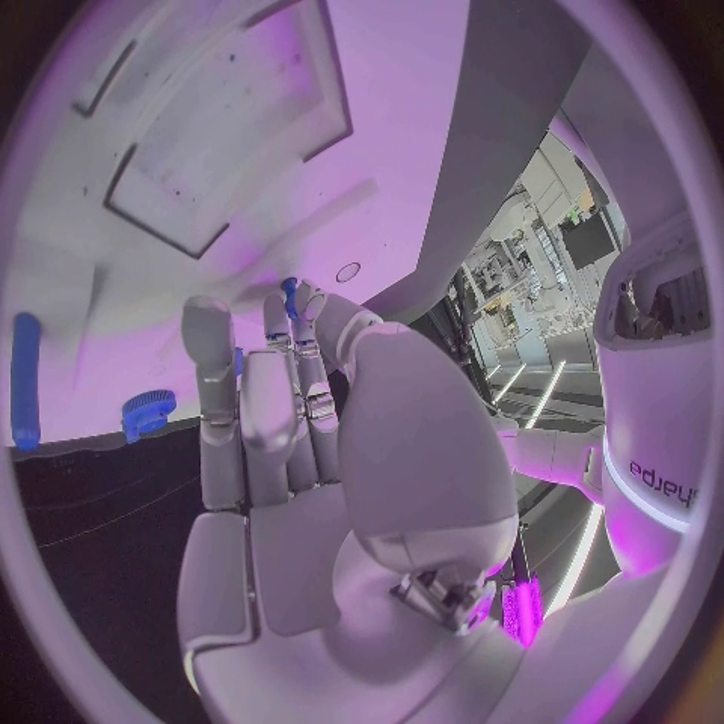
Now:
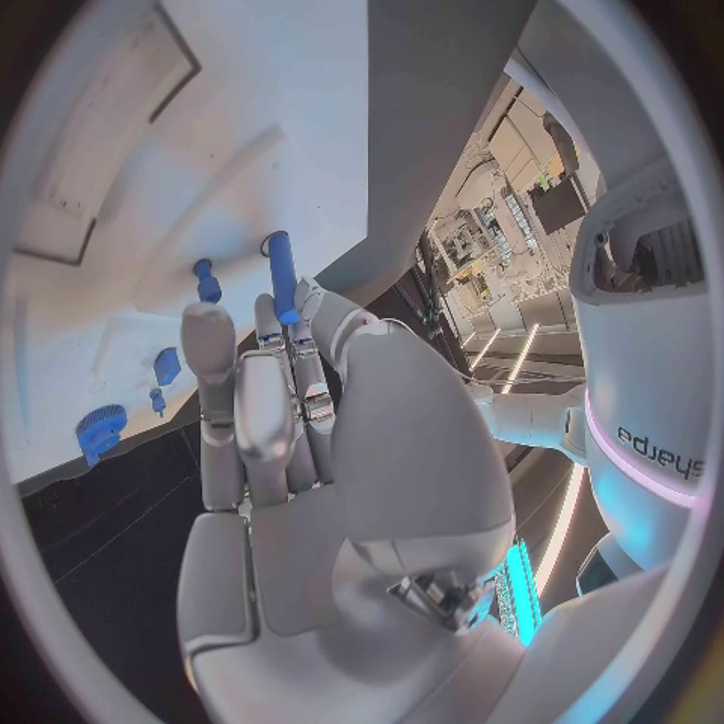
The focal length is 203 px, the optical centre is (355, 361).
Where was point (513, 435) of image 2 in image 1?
[535, 470]
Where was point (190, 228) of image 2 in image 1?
[287, 248]
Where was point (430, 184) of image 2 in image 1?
[474, 227]
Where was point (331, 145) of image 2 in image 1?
[406, 196]
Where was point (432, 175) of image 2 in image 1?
[476, 220]
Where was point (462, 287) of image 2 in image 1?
[489, 318]
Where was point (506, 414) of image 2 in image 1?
[528, 448]
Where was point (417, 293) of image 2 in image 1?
[447, 322]
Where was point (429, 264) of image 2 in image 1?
[461, 295]
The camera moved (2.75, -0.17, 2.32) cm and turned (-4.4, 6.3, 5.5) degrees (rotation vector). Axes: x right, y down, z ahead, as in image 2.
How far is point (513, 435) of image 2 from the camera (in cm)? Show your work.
Match in image 1: (535, 470)
Lens distortion: too large to triangulate
Estimated depth ≈ 34.5 cm
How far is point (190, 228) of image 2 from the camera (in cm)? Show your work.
Match in image 1: (287, 248)
Lens distortion: too large to triangulate
Estimated depth ≈ 7.5 cm
